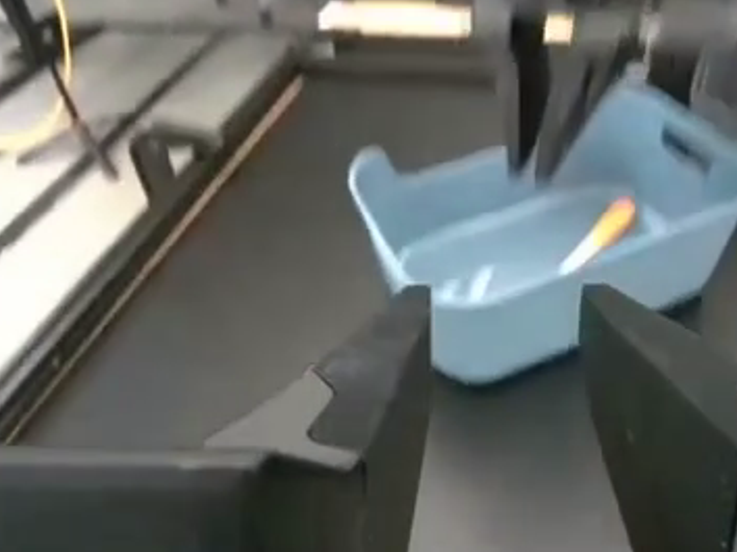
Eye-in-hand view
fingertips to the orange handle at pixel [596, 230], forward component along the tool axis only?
32 cm.
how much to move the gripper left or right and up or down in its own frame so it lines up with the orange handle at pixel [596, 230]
Right 9 cm, down 12 cm.
